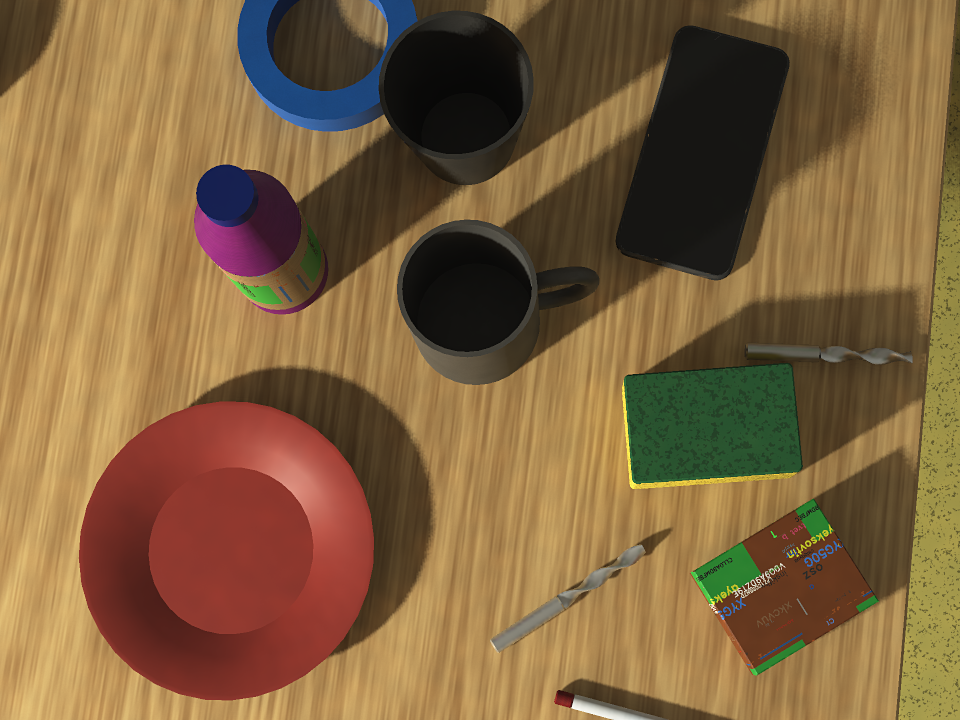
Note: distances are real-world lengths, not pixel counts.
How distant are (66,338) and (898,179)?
52.4 centimetres

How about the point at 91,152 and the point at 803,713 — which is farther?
the point at 91,152

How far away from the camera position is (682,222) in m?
1.015

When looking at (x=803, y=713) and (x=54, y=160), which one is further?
(x=54, y=160)

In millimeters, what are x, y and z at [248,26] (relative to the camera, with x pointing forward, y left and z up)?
(1034, 144, 208)

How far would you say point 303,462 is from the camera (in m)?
0.998

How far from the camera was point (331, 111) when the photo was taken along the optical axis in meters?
1.022

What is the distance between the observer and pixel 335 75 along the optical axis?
1.051 meters

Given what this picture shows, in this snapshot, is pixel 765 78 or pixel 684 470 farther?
pixel 765 78

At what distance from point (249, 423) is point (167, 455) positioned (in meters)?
0.054

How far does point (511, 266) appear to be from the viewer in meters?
0.994

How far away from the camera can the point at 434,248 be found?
95.6cm

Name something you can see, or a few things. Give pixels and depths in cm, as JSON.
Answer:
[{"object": "cup", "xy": [457, 93], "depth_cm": 104.0}, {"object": "bottle", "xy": [259, 239], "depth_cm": 88.6}]

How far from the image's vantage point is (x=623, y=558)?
984mm

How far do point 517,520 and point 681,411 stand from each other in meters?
0.121

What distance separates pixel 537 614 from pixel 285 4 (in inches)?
16.25

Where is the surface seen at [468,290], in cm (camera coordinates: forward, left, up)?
(101.9, 0.7, 4.3)

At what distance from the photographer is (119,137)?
1051 mm
